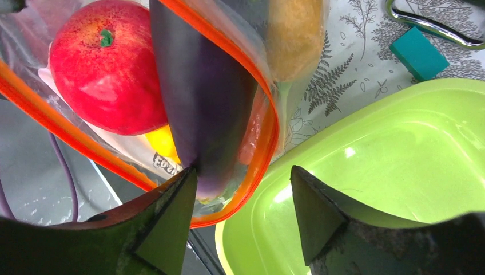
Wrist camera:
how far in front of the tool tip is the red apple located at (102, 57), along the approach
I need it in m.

0.02 meters

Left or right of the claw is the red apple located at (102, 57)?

left

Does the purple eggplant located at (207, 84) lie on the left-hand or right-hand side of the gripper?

left

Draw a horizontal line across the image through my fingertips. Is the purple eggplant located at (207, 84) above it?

yes

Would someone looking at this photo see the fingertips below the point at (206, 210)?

no

